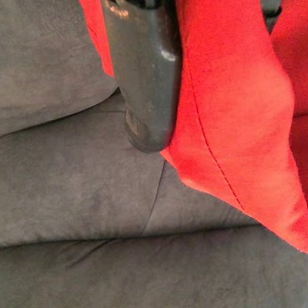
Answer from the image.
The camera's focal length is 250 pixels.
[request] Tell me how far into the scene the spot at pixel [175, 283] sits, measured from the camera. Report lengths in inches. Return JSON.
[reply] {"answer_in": 17.1}
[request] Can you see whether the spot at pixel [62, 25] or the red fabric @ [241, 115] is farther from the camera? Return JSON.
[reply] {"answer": "spot at pixel [62, 25]"}
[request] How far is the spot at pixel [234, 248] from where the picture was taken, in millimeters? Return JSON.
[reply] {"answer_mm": 497}
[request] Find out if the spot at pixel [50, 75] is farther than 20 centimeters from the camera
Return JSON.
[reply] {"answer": true}
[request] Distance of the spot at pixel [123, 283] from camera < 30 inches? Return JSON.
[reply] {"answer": true}
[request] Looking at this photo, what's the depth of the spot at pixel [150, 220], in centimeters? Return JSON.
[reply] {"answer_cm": 48.3}
